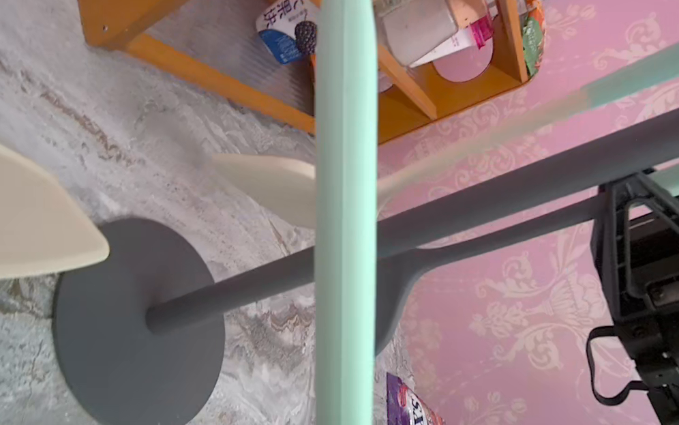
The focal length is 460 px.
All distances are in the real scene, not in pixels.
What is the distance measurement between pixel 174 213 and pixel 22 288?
13.3 centimetres

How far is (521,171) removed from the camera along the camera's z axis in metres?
0.216

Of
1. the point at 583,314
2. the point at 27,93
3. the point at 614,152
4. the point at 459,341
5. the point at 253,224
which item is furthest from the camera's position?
the point at 459,341

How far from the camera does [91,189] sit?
31.1 cm

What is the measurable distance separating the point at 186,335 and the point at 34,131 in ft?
0.532

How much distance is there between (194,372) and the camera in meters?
0.337

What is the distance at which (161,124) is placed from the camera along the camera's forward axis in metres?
0.391

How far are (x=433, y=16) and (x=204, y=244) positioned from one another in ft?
1.145

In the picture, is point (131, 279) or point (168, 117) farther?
point (168, 117)

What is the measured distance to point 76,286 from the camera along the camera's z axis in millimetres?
277

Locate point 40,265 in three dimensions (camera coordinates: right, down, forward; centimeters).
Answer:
(-14.1, 2.3, 21.7)

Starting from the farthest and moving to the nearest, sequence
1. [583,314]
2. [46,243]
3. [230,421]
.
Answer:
1. [583,314]
2. [230,421]
3. [46,243]

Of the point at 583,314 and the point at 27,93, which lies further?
the point at 583,314

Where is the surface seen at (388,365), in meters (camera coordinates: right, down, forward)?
(0.072, 0.210, 0.670)

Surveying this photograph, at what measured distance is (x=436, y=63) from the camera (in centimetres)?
71.8

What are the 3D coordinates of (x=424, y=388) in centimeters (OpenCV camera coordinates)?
(15.1, 29.3, 81.0)

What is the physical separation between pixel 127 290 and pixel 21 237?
0.095m

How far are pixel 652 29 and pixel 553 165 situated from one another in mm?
673

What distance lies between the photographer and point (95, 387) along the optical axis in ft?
0.885

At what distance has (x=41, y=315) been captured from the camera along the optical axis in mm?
258

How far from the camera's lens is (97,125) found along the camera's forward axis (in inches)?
13.08

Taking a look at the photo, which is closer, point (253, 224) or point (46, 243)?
point (46, 243)

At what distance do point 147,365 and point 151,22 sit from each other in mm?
222
